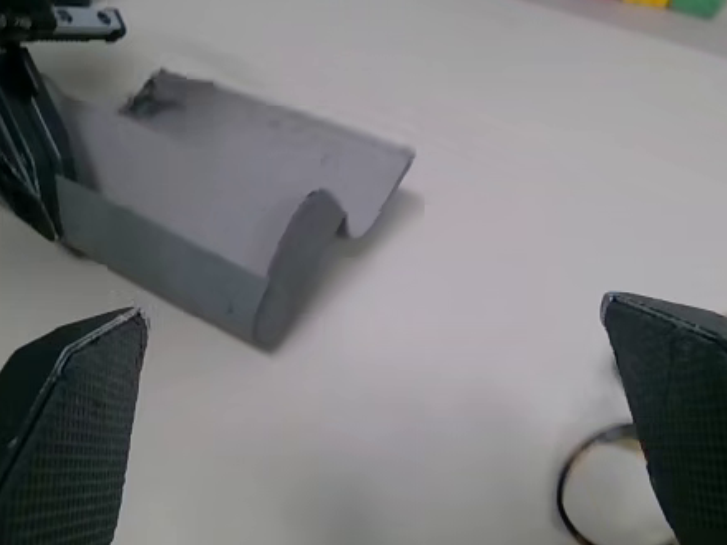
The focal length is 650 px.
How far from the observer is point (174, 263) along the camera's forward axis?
23.8cm

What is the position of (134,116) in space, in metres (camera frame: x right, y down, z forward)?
(-0.119, -0.082, 0.337)

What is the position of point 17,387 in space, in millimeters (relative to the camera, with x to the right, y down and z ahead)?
(-37, 12, 67)

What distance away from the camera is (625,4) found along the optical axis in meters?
0.636

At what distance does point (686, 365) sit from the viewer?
0.268 ft

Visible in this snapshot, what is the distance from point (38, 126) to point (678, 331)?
0.838ft

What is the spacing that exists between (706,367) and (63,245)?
254mm

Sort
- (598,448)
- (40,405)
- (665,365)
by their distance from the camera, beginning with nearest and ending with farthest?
1. (40,405)
2. (665,365)
3. (598,448)

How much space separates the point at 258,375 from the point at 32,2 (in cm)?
18.2

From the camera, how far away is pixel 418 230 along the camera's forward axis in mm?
311

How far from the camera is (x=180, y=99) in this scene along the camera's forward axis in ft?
1.121

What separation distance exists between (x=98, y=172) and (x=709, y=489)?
10.82 inches

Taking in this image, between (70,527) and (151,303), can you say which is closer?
(70,527)

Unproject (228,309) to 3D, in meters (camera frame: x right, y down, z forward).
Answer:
(-0.048, 0.013, 0.235)

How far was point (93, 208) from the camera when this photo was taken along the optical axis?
0.807ft

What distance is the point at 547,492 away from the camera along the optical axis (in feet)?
0.694

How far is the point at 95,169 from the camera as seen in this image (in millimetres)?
291

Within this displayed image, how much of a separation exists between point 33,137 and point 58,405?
224mm

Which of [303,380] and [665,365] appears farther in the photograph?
[303,380]

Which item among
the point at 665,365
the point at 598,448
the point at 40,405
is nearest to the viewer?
the point at 40,405

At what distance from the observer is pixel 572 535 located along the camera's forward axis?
0.201 m
